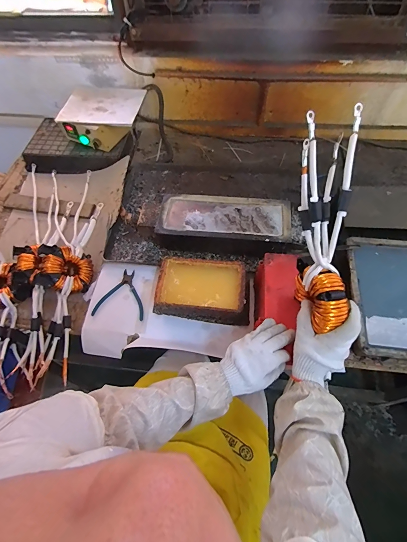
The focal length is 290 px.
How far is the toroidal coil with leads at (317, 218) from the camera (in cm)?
46.3
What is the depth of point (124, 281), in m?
0.731
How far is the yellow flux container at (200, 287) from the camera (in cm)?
69.6
